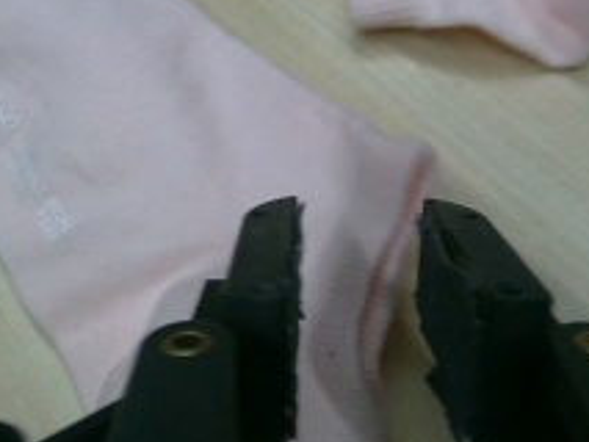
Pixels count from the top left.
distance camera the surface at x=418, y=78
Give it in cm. 14.0 cm
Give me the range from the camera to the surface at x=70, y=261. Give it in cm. 14.0 cm
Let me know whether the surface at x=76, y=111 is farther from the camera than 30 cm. no
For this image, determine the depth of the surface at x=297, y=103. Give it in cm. 14.1 cm
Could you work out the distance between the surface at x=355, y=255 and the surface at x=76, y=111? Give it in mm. 85 mm
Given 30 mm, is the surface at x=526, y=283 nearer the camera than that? no
